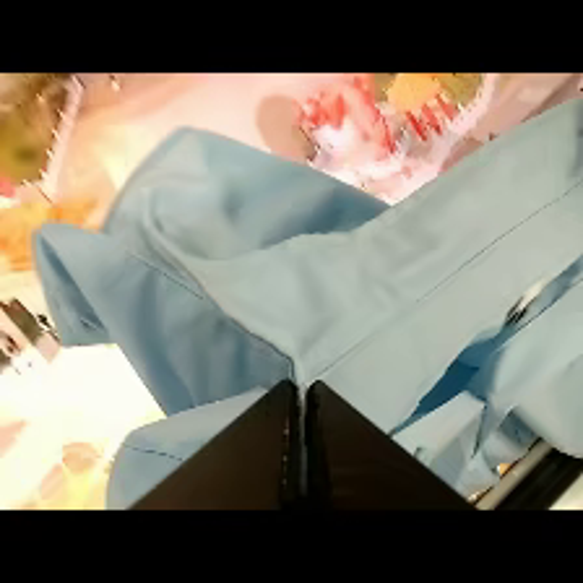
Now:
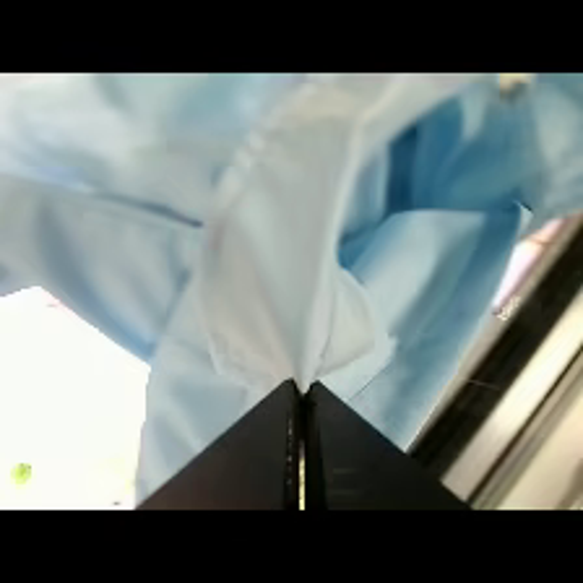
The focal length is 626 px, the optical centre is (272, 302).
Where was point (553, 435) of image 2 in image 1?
out of view
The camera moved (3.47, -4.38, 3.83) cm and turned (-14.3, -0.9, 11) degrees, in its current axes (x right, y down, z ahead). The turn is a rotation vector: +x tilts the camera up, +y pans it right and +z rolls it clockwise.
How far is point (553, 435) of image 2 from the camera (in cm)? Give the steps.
Match in image 1: out of view, so can't triangulate
Estimated depth ≈ 48.4 cm
